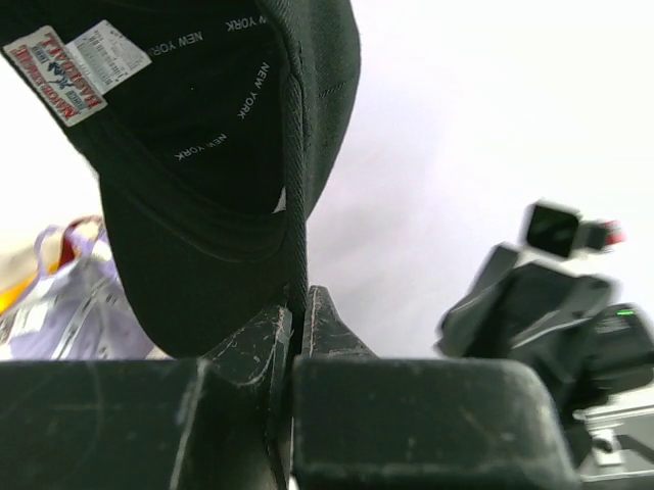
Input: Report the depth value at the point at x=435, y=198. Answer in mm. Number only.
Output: 616
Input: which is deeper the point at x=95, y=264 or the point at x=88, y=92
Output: point at x=95, y=264
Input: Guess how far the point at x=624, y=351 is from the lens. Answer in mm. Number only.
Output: 310
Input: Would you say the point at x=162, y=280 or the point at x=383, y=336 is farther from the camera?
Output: point at x=383, y=336
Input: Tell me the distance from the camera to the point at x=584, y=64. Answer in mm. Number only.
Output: 515
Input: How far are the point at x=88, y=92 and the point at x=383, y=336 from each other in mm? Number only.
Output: 638
